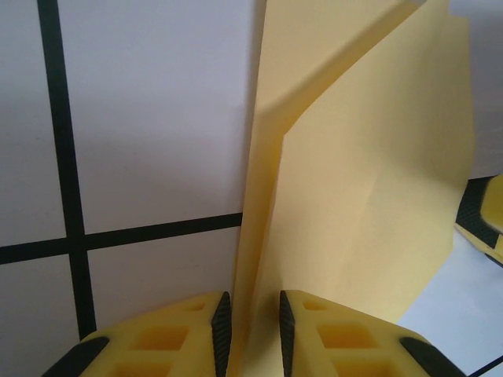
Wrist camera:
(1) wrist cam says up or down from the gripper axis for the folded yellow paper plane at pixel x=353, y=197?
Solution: Up
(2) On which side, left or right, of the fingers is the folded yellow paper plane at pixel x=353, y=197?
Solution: Right
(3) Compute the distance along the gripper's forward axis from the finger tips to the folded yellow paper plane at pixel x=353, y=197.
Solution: About 1.1 in
